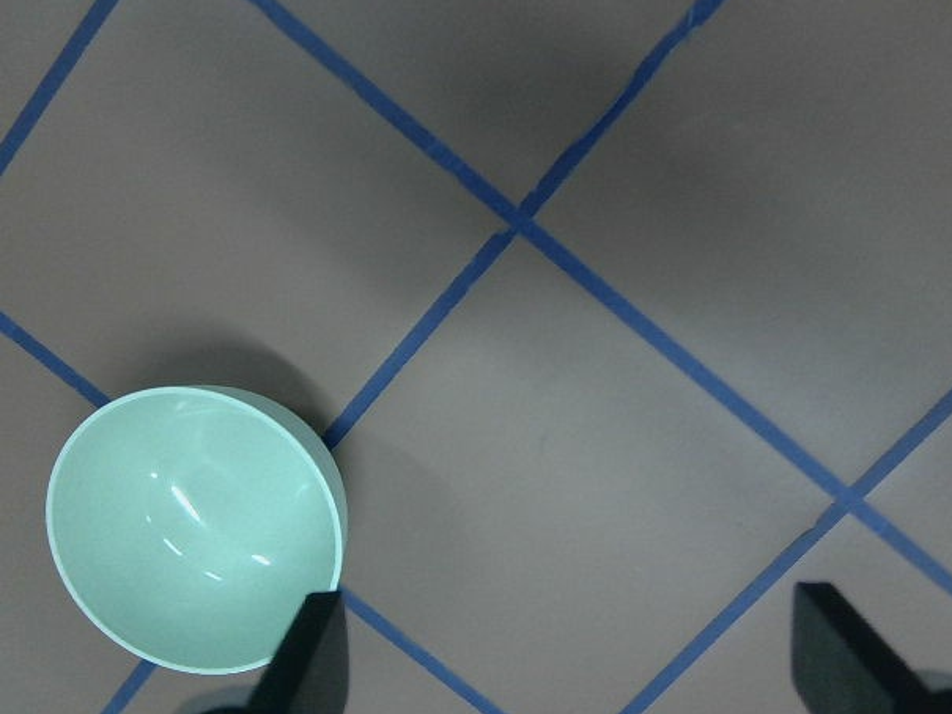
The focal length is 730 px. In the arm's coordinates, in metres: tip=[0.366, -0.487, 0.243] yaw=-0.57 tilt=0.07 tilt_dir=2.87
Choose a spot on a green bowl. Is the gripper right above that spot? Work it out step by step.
Green bowl: pixel (197, 497)
Spot straight below the gripper: (563, 390)
Offset right in the picture ≈ -0.204 m
Offset up in the picture ≈ -0.057 m
Picture right, in the arm's axes = (cos(yaw), sin(yaw)) = (cos(-0.57), sin(-0.57)) = (0.842, -0.540)
Picture up, in the arm's axes = (-sin(yaw), cos(yaw)) = (0.540, 0.842)
Move = offset right × picture right + offset up × picture up = -0.204 × (0.842, -0.540) + (-0.057) × (0.540, 0.842) = (-0.203, 0.062) m
Target = tip + move = (0.366, -0.487) + (-0.203, 0.062) = (0.163, -0.425) m
Length of the move = √((-0.203)² + 0.062²) = 0.212 m
Lined up (within 0.02 m)? 0.212 ≥ 0.02, so no
